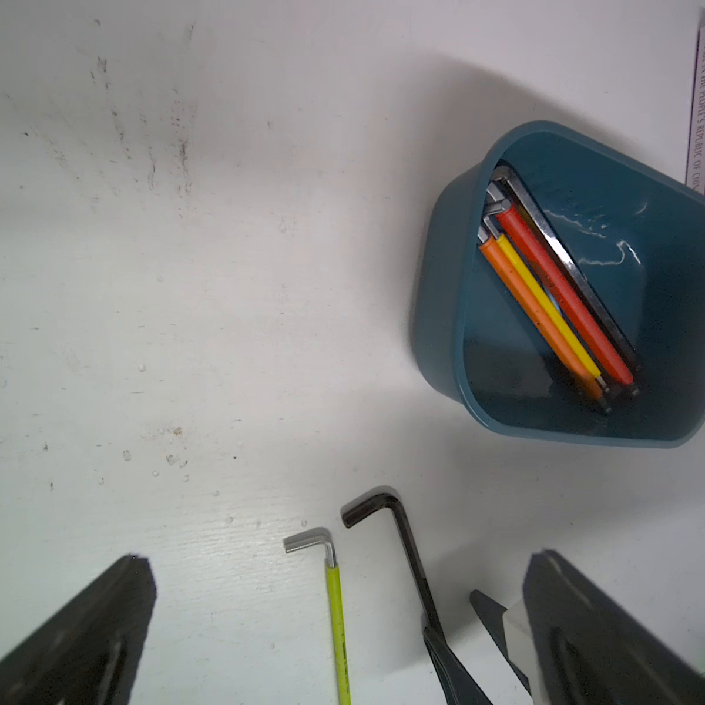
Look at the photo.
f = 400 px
The straight-line distance between the gripper tips and the hex key at pixel (381, 500) is 18.5 cm.
